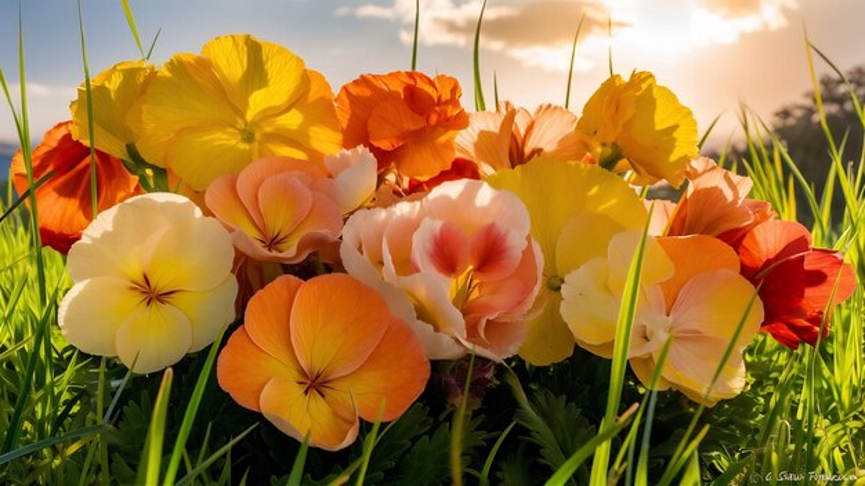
> Identify the one closer to the camera: the orange flower at column 322, row 359 or the yellow flower with pale center at column 235, row 111.
A) the yellow flower with pale center
B) the orange flower
B)
> How distant is the yellow flower at column 567, row 235 from the orange flower at column 322, row 359?
A) 0.090 m
B) 0.056 m
A)
> So how far away from us is the cream colored flower at column 149, row 283 in this picture?
A) 0.435 m
B) 0.660 m
A)
> how far is it the cream colored flower at column 149, row 283 to the bright yellow petal at column 568, row 199
A) 0.134 m
B) 0.241 m
A)
> What is the distance between the camera and the yellow flower at column 567, row 235?
A) 0.445 m
B) 0.122 m
C) 0.852 m
D) 0.233 m
A)
